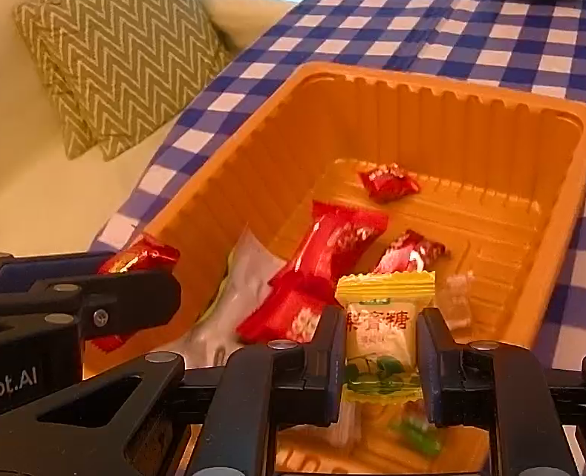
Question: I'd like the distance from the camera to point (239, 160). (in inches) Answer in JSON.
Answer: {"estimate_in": 13.5}

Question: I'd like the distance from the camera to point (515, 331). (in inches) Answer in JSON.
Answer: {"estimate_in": 8.2}

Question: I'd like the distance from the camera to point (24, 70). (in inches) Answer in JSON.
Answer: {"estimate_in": 44.1}

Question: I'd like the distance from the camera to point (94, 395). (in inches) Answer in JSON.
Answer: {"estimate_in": 3.3}

